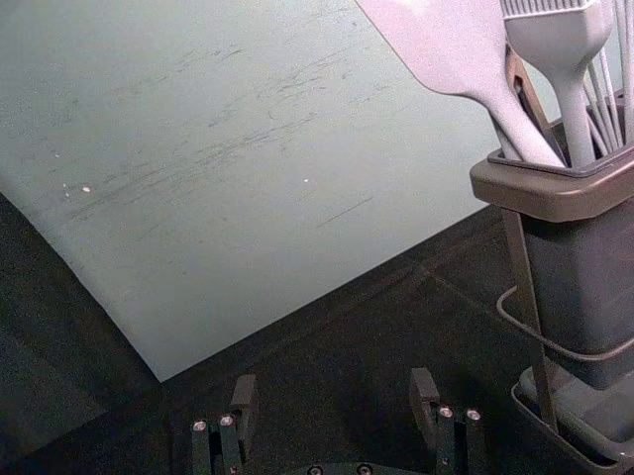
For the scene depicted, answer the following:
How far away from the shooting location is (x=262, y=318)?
0.757 m

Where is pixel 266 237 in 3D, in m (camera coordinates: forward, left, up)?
(0.710, 0.094, -0.011)

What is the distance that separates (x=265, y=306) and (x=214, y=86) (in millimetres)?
402

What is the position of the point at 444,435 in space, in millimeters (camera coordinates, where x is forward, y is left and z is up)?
(139, -45, -73)

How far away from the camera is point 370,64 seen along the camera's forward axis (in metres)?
0.676

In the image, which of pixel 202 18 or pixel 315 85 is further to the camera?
pixel 315 85

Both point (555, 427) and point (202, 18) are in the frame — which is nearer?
point (555, 427)

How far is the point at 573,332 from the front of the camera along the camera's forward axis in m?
0.217

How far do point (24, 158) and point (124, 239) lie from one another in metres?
0.176

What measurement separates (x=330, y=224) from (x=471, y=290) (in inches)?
15.15

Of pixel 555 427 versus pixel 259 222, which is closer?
pixel 555 427

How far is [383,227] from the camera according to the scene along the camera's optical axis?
788 mm

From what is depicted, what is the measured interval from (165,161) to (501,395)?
54.9 centimetres

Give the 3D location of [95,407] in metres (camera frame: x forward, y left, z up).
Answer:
(0.604, 0.349, -0.275)

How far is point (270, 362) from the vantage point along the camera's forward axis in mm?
402

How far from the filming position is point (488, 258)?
0.416 meters

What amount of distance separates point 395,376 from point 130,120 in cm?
51.6

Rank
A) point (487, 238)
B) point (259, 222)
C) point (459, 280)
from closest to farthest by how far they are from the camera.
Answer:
point (459, 280) < point (487, 238) < point (259, 222)

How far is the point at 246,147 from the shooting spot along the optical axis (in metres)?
0.649

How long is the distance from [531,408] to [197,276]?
21.54 inches

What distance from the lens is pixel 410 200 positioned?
0.789 m

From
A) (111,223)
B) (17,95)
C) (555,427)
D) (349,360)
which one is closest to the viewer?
(555,427)

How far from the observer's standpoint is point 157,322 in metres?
0.690
